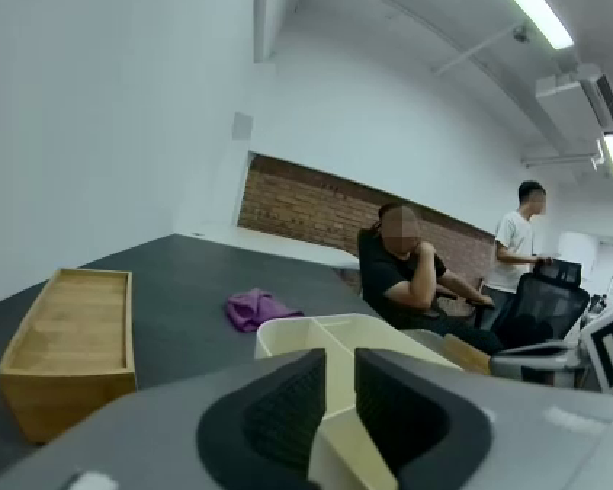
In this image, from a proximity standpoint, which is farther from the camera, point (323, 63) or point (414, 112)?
point (414, 112)

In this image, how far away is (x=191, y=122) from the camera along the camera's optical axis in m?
0.86

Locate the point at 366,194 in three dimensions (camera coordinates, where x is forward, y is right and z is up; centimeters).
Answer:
(212.2, 60.1, 52.0)

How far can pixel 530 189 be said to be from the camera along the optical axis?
3.665 ft

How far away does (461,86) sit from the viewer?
6.276 ft

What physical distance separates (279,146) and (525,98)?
10.133 feet

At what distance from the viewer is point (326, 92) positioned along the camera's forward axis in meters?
1.75

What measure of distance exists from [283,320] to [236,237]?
118.7 cm

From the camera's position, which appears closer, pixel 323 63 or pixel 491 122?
pixel 323 63

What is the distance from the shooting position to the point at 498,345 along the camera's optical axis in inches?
31.67

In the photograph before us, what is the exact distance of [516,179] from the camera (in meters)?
2.34

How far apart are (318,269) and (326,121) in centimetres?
145.4

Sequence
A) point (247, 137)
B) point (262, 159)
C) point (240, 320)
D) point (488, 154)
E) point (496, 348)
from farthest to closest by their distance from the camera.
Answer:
point (488, 154) > point (262, 159) > point (247, 137) > point (496, 348) > point (240, 320)

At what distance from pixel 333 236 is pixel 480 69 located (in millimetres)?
2465

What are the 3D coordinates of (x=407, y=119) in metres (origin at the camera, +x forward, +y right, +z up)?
(1.917, 1.003, 1.303)

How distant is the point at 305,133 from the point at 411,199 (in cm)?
124.9

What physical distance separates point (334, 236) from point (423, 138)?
1.42 meters

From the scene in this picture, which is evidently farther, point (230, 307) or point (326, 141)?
point (326, 141)

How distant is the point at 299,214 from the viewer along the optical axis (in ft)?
6.67

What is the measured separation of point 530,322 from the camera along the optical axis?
89.7cm

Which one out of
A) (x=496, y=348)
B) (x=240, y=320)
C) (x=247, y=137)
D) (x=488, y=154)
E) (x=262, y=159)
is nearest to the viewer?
(x=240, y=320)

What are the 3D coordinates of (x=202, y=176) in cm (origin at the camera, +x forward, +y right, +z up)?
(124.2, -62.2, 40.0)

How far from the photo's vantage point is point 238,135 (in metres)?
1.63
